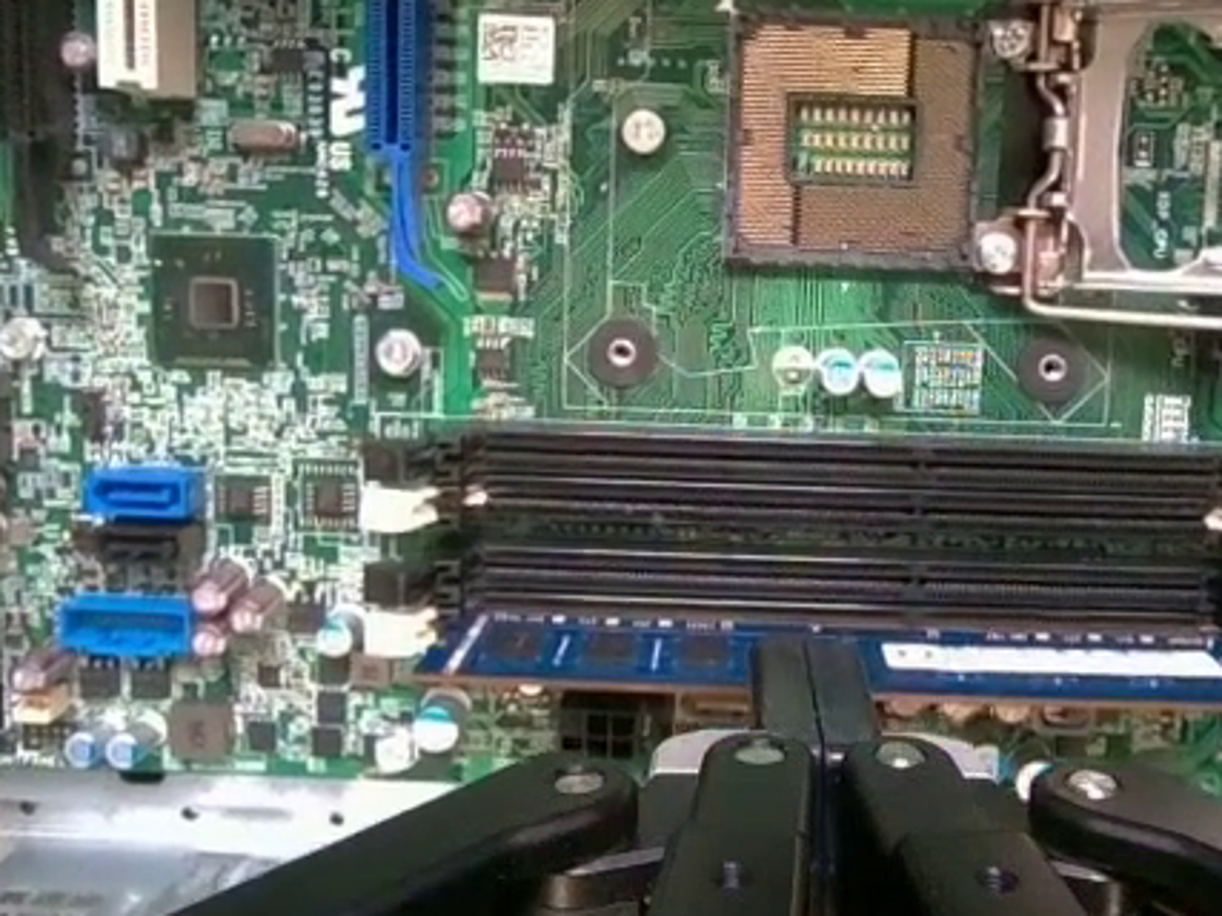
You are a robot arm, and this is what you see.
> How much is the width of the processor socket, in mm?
41
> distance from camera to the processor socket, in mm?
192
